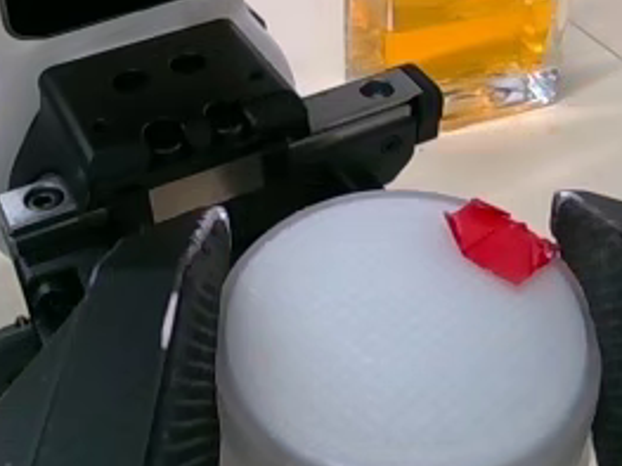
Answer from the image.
Is it the case that the point at x=223, y=195 lies farther from the camera than the point at x=251, y=382?
=> Yes.
Is it the case that the point at x=561, y=15 lies farther from the camera than the point at x=249, y=457?
=> Yes.
Is it the case that the point at x=348, y=436 lies farther from the camera than the point at x=10, y=154?
=> No.
Say how far the point at x=561, y=15 is from the cap at pixel x=403, y=344.
=> 34.9 cm.
dist the point at x=251, y=382 to the point at x=223, y=195?
=> 6.1 cm.
